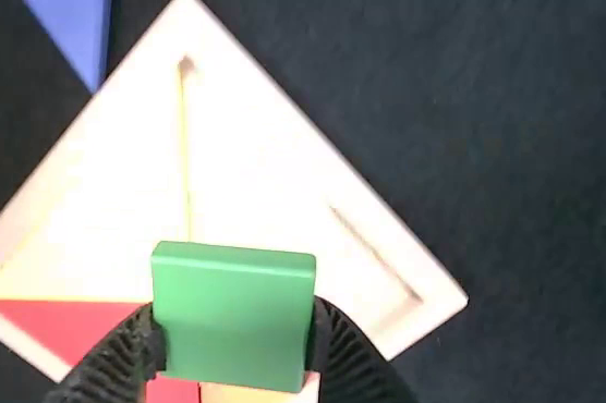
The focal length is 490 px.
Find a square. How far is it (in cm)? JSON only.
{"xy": [233, 315], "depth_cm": 11.7}
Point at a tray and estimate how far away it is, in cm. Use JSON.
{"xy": [268, 162], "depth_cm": 15.1}
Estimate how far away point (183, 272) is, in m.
0.114
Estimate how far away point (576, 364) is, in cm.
18.1
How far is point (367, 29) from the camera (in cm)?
13.8
